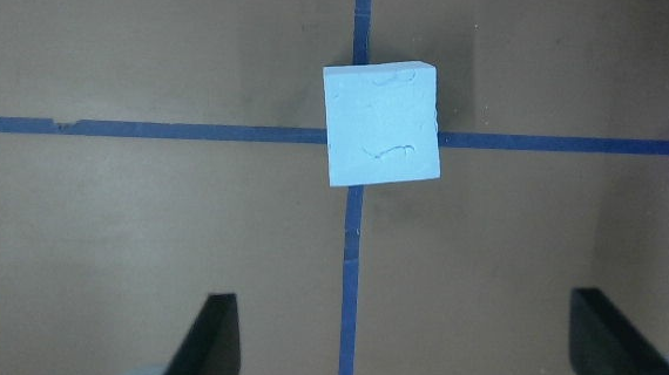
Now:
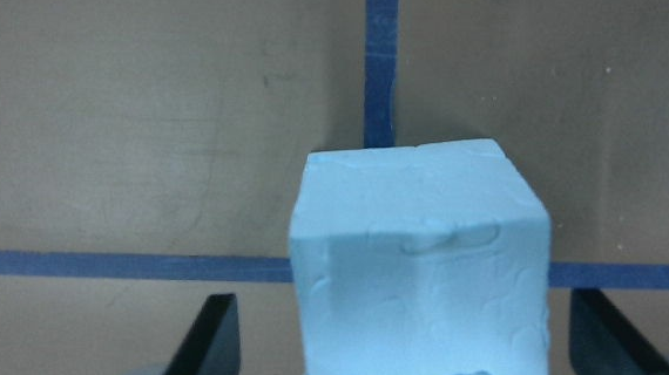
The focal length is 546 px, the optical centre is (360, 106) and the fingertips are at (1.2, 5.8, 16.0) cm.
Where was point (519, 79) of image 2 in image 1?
[432, 28]
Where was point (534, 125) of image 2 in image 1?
[440, 55]
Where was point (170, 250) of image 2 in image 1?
[245, 123]
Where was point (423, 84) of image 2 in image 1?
[383, 31]
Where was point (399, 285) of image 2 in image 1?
[371, 100]
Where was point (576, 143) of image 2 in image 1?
[462, 65]
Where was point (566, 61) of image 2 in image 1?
[454, 20]
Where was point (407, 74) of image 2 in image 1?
[376, 25]
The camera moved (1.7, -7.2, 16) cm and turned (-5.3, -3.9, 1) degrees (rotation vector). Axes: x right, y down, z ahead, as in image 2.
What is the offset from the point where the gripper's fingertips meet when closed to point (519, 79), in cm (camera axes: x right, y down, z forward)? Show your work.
Match in image 1: (432, 28)
Lens distortion: small
Without the rotation = (432, 28) rotated by (5.3, 3.9, -1) degrees = (470, -27)
Shift in y = -27 - 79 = -106 px
Pixels from centre = -27 - 106 = -133 px
Depth = (focal length · move down - pixels from centre · move ahead) / shift = (546 · (-7.2) - (-133) · 16) / (-106) = (-3931.2 - (-2128)) / (-106) = -1803.2 / (-106) = 17.0 cm
Right of the camera = (x - centre x) · depth / focal length = (519 - 360) · 17.0 / 546 = 5.0 cm
Down from the camera = (y - centre y) · depth / focal length = (79 - 106) · 17.0 / 546 = -0.8 cm
Offset = (right, down, depth) - fingertips = (5.0, -0.8, 17.0) - (1.2, 5.8, 16.0) = (3.8, -6.6, 1.0) cm
Would closing now pinch that exact spot? no
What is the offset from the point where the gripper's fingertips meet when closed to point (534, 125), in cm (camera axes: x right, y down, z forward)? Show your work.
Match in image 1: (440, 55)
Lens distortion: small
Without the rotation = (440, 55) rotated by (5.3, 3.9, -1) degrees = (478, 1)
Shift in y = 1 - 125 = -124 px
Pixels from centre = 1 - 106 = -105 px
Depth = (focal length · move down - pixels from centre · move ahead) / shift = (546 · (-7.2) - (-105) · 16) / (-124) = (-3931.2 - (-1680)) / (-124) = -2251.2 / (-124) = 18.2 cm
Right of the camera = (x - centre x) · depth / focal length = (534 - 360) · 18.2 / 546 = 5.8 cm
Down from the camera = (y - centre y) · depth / focal length = (125 - 106) · 18.2 / 546 = 0.6 cm
Offset = (right, down, depth) - fingertips = (5.8, 0.6, 18.2) - (1.2, 5.8, 16.0) = (4.6, -5.2, 2.2) cm
Would closing now pinch that exact spot? no
